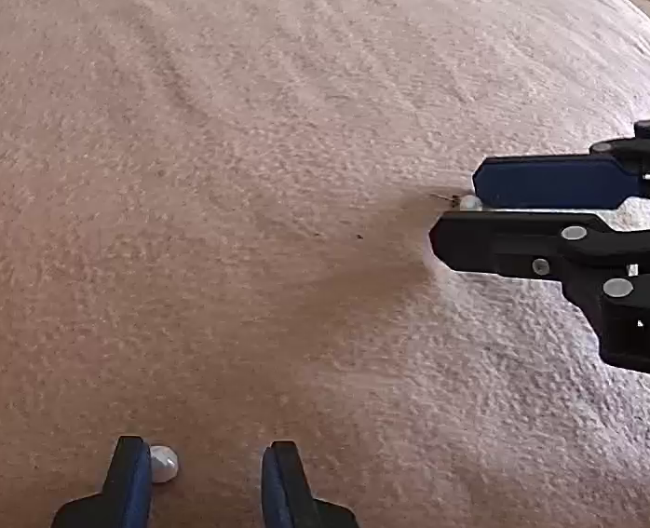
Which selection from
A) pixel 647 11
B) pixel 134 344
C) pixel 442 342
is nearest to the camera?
pixel 134 344

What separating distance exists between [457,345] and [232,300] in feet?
0.22

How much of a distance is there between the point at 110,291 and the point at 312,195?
0.07m

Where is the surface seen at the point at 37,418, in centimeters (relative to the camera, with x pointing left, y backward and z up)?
(6.6, -11.8, -3.6)

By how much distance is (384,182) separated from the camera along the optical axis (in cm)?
19.6

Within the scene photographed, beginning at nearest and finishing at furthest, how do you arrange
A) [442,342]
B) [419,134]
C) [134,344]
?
[134,344] → [442,342] → [419,134]

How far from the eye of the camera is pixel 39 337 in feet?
0.43

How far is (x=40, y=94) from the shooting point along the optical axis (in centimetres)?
18.2

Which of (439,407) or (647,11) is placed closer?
(439,407)

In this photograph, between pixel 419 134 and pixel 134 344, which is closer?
pixel 134 344

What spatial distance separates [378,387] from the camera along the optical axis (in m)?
0.15

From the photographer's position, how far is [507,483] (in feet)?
0.47

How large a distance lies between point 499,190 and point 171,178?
111mm

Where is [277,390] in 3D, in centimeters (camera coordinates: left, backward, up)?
(1.1, -14.0, -3.1)

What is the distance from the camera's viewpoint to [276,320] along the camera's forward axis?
0.15 meters

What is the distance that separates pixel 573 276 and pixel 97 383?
0.389 feet

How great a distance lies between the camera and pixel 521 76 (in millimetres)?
278

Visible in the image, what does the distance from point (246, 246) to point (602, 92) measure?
255 millimetres

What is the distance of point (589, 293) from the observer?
126 mm

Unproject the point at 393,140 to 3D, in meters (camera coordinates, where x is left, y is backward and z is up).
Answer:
(-0.027, -0.213, 0.046)

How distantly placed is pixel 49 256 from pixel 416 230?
11.3cm

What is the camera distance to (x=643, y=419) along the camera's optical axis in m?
0.17

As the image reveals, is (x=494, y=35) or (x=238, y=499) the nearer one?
(x=238, y=499)
